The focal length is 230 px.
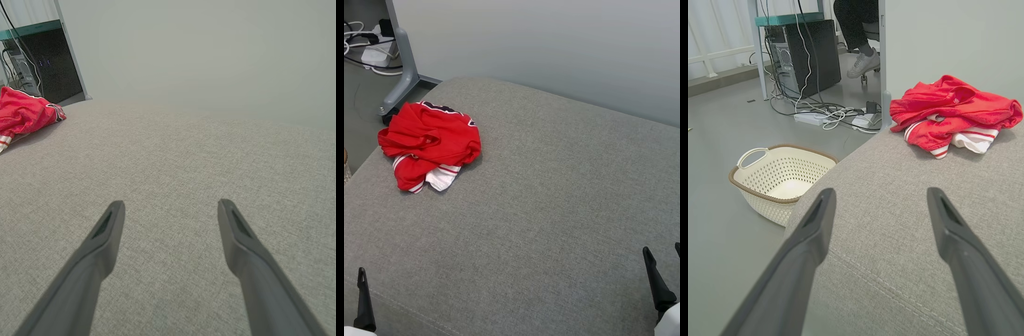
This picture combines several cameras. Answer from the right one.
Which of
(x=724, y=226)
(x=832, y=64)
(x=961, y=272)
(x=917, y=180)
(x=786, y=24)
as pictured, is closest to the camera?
(x=961, y=272)

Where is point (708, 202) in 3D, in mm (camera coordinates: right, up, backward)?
(-497, -120, -833)

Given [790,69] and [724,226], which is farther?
[790,69]

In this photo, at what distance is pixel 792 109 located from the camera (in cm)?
151.3

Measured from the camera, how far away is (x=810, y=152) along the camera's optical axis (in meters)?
0.780

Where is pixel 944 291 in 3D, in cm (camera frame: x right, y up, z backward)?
(7.0, -9.8, -16.9)

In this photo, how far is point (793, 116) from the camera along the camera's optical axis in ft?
4.634

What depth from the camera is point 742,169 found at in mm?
764

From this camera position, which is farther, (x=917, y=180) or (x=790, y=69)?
(x=790, y=69)

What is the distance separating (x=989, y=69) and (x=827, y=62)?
4.075ft

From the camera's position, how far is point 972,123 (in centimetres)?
28.4

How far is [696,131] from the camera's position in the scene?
135.2 centimetres

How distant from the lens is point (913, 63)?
32.47 inches

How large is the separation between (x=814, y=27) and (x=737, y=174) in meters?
1.161

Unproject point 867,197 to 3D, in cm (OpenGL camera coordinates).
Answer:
(1.3, -3.4, -26.2)

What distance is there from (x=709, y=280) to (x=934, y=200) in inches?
26.61

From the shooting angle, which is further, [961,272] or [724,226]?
[724,226]

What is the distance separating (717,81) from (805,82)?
2.981 ft

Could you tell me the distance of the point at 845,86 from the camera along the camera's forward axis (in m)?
1.797

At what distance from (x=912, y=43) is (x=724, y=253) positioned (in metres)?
0.874

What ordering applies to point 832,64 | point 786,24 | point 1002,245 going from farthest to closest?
point 832,64
point 786,24
point 1002,245

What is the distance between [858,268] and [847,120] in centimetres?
115.8

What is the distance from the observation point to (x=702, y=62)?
2.002 meters
